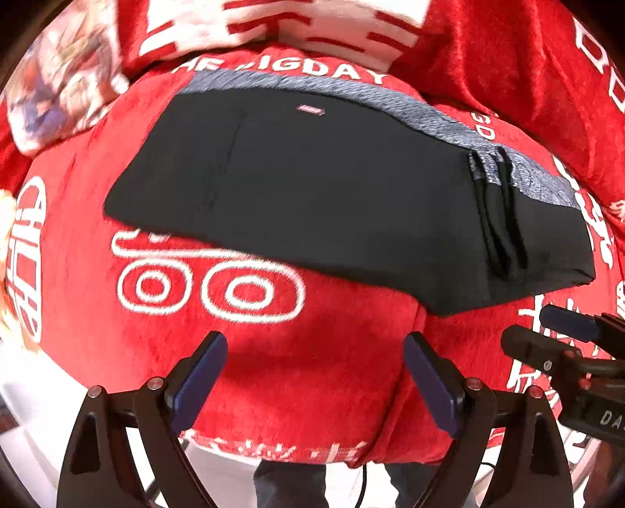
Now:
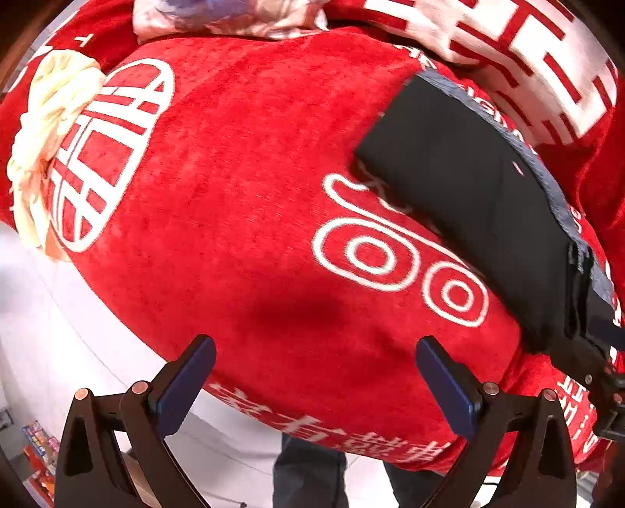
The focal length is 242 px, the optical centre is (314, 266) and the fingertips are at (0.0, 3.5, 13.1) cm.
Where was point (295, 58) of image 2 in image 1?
[101, 140]
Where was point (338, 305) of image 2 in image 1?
[142, 336]
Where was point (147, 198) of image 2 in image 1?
[50, 294]
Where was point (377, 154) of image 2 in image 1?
[113, 209]
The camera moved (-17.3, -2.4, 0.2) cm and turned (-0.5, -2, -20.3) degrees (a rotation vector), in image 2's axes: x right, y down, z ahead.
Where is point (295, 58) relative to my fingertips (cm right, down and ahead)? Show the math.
Same point in image 1: (101, 140)
Lens distortion: too large to triangulate
Depth: about 18.9 cm
Right of the camera: about -2.0 cm
Down from the camera: about -22.4 cm
Offset = (right, down, depth) - fingertips = (-2.0, -22.4, 18.9) - (0.0, 3.5, 13.1) = (-2.0, -25.9, 5.8) cm
Would the fingertips close on that exact spot? no
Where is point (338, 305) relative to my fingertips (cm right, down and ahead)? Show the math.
Same point in image 1: (142, 336)
Lens distortion: too large to triangulate
Depth: about 17.4 cm
Right of the camera = (x - centre x) * depth / focal length = (338 - 314) * 17.4 / 242 = 1.7 cm
Down from the camera = (y - centre y) * depth / focal length = (305 - 266) * 17.4 / 242 = 2.8 cm
Offset = (right, down, depth) - fingertips = (1.7, 2.8, 17.4) - (0.0, 3.5, 13.1) = (1.7, -0.7, 4.3) cm
Would the fingertips close on that exact spot? no
